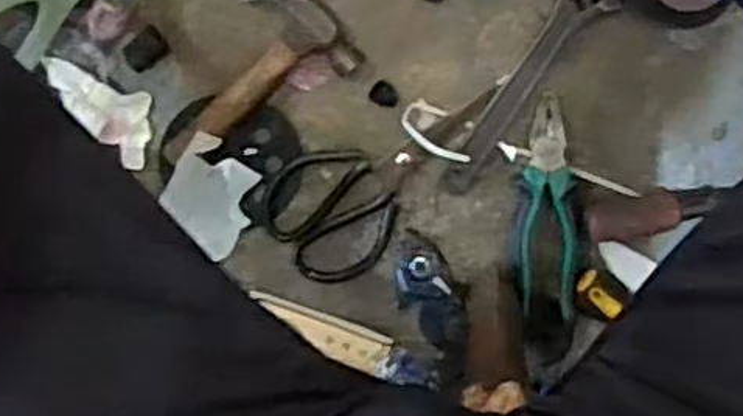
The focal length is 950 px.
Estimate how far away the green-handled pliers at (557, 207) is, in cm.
77.7
